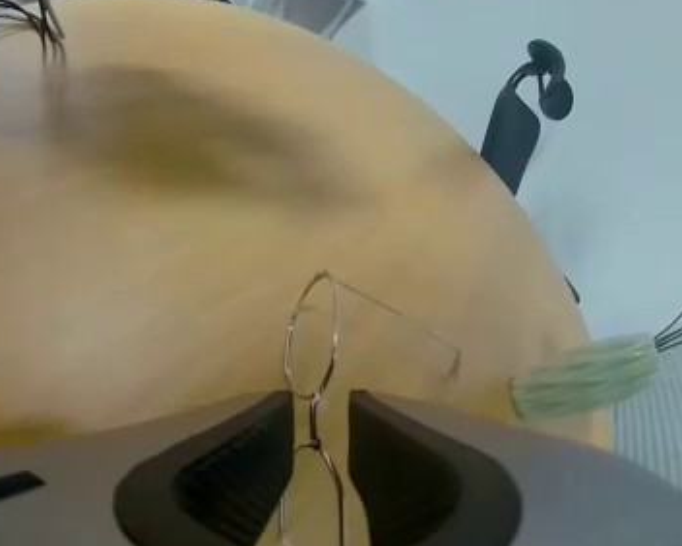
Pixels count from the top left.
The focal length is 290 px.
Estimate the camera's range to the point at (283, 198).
0.195 m

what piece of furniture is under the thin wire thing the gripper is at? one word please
table

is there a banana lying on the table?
no, there's no banana on the table.

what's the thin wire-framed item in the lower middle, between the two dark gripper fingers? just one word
glasses

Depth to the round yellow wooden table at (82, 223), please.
0.109 m

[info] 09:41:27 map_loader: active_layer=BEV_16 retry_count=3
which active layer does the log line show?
the active layer is BEV_16.

